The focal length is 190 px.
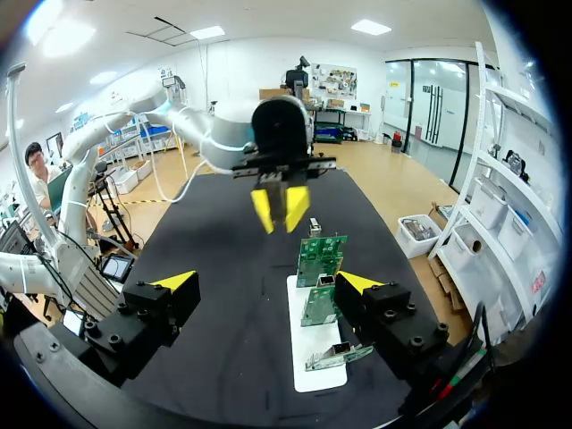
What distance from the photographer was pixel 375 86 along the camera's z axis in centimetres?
330.2

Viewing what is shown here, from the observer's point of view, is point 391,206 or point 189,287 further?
point 391,206

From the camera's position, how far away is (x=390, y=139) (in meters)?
3.641

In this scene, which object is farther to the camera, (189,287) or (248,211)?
(248,211)

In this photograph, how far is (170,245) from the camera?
0.433 m

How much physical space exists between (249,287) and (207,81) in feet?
13.597

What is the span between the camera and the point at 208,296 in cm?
32.2

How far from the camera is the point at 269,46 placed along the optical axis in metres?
2.782

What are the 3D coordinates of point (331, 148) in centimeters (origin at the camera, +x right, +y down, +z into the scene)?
(106.4, -111.6, 329.9)

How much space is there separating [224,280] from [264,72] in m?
4.029

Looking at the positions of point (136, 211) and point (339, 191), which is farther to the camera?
point (136, 211)

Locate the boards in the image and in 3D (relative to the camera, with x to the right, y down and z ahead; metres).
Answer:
[320, 256], at (0.067, 0.069, 0.262)

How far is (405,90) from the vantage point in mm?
2816

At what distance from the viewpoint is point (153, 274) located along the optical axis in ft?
1.154

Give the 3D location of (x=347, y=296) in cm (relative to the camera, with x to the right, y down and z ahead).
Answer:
(3.7, 4.5, 8.3)

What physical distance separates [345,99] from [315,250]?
4.424 metres

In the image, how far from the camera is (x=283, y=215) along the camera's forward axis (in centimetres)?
17.1

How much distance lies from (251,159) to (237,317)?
0.262 metres
